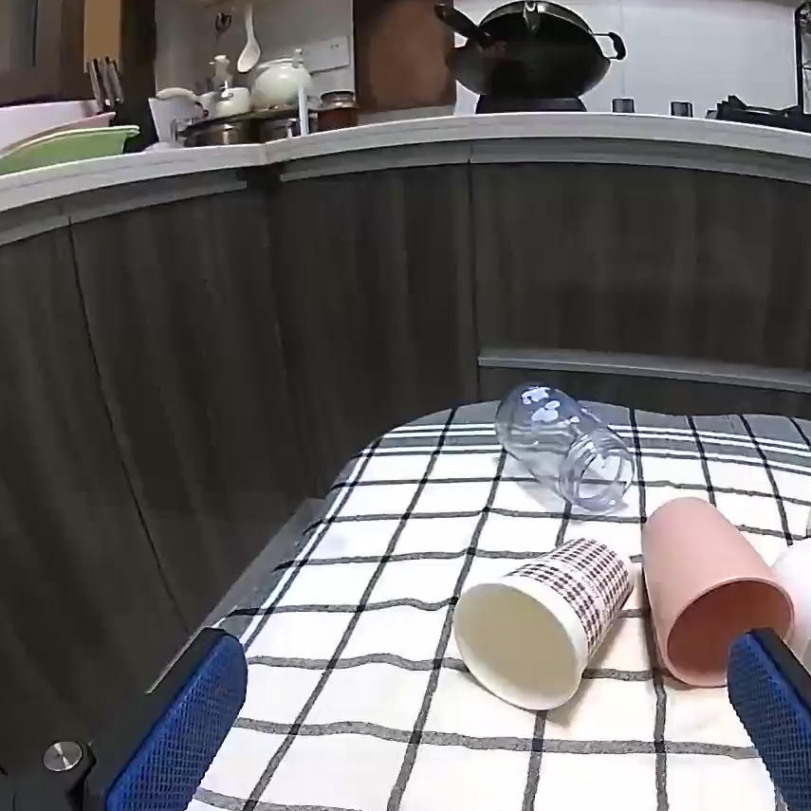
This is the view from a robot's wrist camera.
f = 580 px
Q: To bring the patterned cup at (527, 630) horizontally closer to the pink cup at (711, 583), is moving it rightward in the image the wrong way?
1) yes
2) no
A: 2)
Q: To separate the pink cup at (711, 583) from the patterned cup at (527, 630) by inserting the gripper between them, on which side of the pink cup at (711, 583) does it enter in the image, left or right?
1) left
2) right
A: 1)
